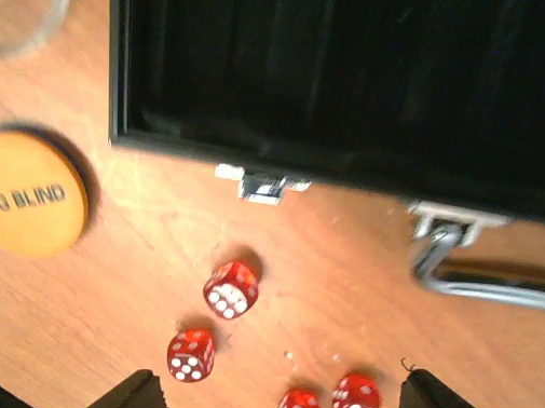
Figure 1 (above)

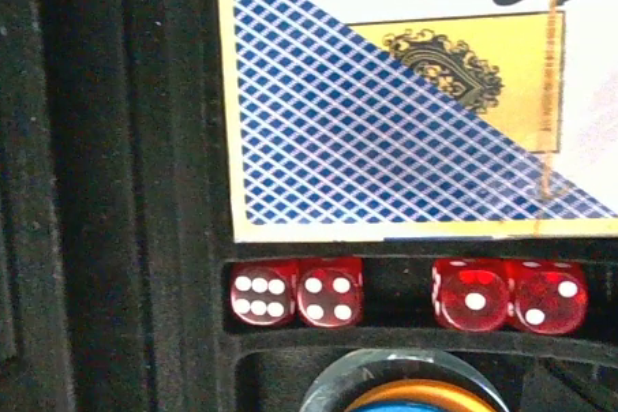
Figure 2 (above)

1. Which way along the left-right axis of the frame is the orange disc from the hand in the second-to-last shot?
left
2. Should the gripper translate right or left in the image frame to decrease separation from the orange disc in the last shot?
right
